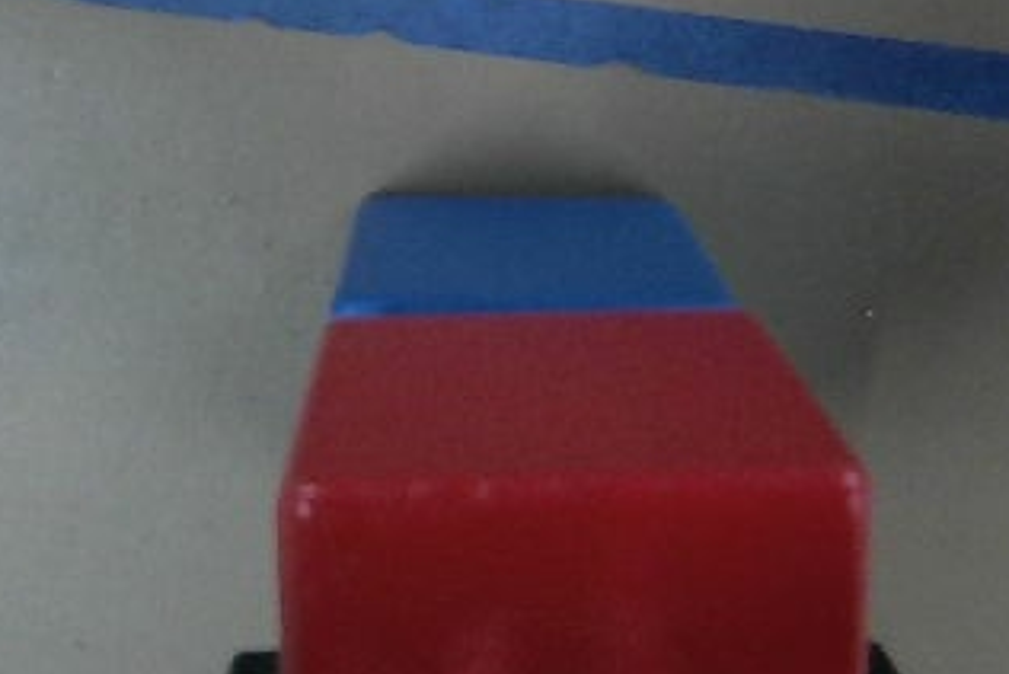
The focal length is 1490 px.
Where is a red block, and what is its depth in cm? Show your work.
Location: (576, 528)
Opposite edges: (285, 635), (863, 635)
Size in the image = 863 - 285 = 578 px
Actual size ≈ 5.0 cm
Depth = focal length × actual size / size in the image = 1490 × 5.0 / 578 = 12.9 cm
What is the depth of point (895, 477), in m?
0.235
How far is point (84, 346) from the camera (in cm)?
22.9
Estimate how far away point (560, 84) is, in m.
0.219
